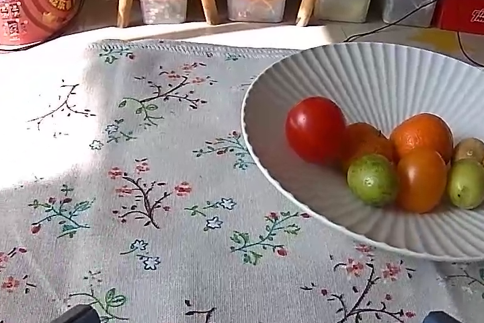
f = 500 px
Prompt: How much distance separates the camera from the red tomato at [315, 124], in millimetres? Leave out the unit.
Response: 270

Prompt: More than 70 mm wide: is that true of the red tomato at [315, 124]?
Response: no

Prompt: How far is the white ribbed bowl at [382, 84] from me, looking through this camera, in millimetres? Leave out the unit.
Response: 353

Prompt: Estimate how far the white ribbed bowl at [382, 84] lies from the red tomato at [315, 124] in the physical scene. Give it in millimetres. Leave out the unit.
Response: 110

